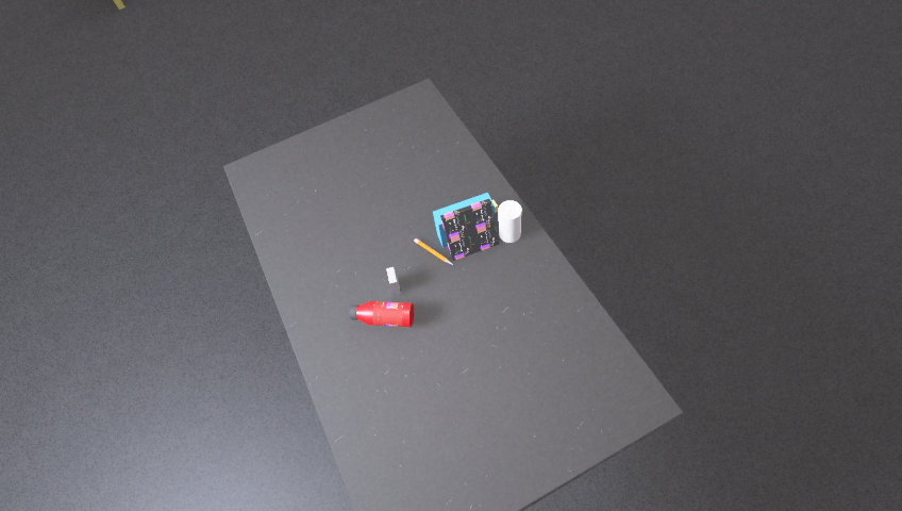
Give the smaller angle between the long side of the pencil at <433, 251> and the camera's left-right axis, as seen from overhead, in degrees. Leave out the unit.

39

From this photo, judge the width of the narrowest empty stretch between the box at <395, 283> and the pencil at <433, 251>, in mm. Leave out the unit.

91

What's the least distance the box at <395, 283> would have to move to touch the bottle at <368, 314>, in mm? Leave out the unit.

31

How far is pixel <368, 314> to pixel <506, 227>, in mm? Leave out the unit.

338

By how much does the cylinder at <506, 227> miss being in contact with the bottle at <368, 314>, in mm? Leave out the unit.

247

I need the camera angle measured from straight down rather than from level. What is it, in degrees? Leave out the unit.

32

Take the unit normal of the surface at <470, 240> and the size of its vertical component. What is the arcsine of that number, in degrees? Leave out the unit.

18

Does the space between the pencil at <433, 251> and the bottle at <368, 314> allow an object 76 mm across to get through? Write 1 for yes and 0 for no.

1

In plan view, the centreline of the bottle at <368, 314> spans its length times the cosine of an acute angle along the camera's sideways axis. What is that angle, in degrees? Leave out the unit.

5

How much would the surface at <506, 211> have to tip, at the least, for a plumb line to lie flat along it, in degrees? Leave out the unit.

89

